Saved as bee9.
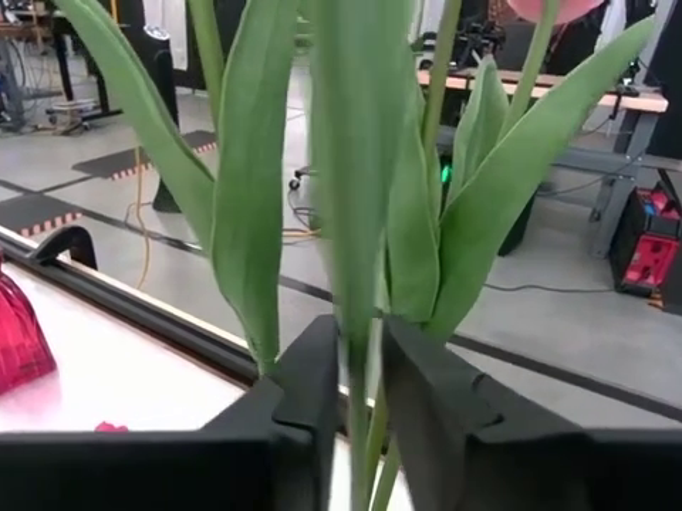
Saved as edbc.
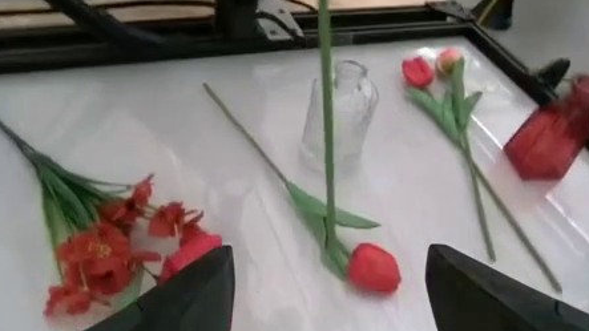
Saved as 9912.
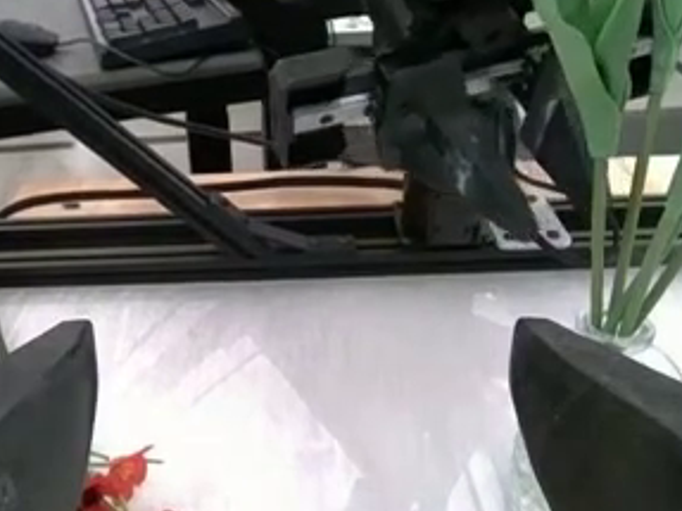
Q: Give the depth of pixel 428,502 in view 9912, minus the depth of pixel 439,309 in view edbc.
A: 0.30 m.
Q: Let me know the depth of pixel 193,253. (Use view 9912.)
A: 0.56 m.
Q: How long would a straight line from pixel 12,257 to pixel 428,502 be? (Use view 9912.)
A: 0.35 m.
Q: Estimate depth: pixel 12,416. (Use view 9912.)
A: 0.07 m.
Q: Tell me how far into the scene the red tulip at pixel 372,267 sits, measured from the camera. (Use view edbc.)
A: 0.34 m.
